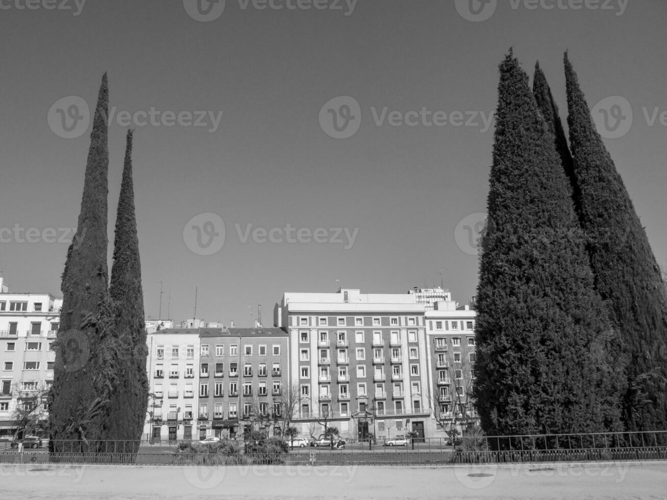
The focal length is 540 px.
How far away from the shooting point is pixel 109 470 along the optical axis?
17719mm

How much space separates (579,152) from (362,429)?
149 feet

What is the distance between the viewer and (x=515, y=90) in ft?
70.2

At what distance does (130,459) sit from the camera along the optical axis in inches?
758

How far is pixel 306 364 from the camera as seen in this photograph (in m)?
62.8

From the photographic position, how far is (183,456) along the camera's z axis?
18.8m

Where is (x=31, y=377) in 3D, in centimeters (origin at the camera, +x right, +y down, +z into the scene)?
(-3002, 1273, 5422)

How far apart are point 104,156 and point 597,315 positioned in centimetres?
2240

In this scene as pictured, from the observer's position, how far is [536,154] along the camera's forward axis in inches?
796

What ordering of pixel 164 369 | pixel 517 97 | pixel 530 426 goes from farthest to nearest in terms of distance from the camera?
pixel 164 369, pixel 517 97, pixel 530 426

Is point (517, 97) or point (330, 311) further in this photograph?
point (330, 311)

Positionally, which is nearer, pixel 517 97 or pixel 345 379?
pixel 517 97

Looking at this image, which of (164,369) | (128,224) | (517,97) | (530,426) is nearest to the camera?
(530,426)

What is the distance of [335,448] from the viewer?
4097 centimetres

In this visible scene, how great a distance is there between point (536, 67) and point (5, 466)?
26540 mm

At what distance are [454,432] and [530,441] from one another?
16.0 metres

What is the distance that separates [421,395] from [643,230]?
155 ft

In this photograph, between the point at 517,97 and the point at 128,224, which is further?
the point at 128,224

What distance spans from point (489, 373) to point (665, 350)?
5.78 meters

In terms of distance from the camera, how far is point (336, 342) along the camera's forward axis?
6381cm

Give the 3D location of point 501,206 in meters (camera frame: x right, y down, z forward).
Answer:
(6.21, -1.59, 20.08)

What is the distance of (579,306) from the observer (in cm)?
1848

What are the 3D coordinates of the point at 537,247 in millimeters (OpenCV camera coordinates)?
(7121, -80, 19000)
